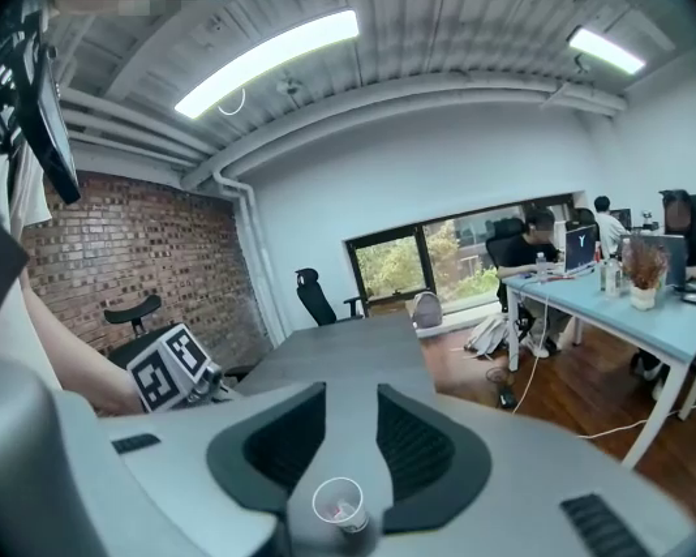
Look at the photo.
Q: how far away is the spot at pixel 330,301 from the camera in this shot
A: 2.4 m.
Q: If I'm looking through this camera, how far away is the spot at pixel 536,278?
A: 0.9 m.
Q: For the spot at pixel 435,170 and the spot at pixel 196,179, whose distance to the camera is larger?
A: The spot at pixel 435,170.
